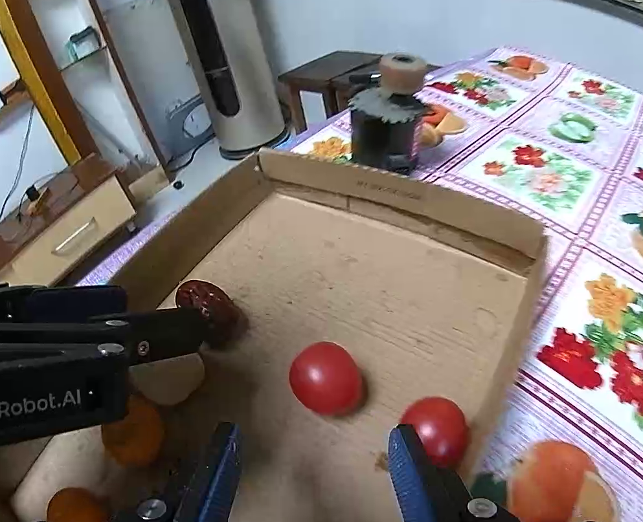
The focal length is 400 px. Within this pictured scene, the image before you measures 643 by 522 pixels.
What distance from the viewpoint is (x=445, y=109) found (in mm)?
382

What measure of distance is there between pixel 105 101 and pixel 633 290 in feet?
6.902

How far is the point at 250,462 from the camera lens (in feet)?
0.522

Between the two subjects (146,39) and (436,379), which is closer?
(436,379)

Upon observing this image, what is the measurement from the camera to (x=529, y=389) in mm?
169

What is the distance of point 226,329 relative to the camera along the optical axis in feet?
0.664

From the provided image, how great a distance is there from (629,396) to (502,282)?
99 millimetres

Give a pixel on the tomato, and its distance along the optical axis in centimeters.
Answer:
(326, 378), 15.8 centimeters

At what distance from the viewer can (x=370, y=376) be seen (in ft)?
0.601

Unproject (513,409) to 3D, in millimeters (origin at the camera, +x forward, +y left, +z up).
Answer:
(164, -92, -67)

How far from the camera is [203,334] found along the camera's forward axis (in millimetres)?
153

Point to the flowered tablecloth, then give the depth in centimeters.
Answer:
(625,299), 19.3 centimeters

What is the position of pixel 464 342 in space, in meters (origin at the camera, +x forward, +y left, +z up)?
(0.190, -0.073, -0.039)

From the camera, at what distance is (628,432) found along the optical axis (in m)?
0.139

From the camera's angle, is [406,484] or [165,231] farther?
[165,231]

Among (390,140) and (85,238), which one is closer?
(390,140)

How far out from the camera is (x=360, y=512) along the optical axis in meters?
0.138

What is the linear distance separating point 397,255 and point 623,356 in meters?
0.148

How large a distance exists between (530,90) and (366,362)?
420mm
